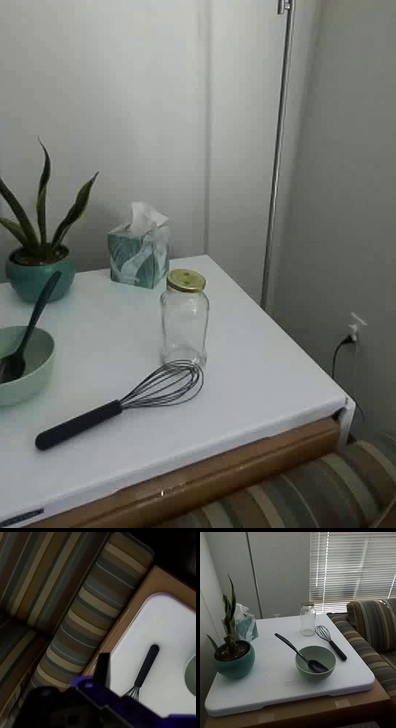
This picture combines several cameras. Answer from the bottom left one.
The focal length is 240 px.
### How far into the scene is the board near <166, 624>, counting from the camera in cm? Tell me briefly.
58.6 centimetres.

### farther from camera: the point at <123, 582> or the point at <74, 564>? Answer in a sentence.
The point at <74, 564> is further.

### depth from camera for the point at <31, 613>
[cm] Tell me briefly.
Looks like 90.0 centimetres.

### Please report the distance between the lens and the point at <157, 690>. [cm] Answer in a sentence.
I'd say 65.8 centimetres.

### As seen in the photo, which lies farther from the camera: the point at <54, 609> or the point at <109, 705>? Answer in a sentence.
The farther one is the point at <54, 609>.

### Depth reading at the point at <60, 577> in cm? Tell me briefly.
84.4 centimetres.

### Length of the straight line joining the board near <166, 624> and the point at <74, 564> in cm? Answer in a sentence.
My estimate is 39.6 centimetres.

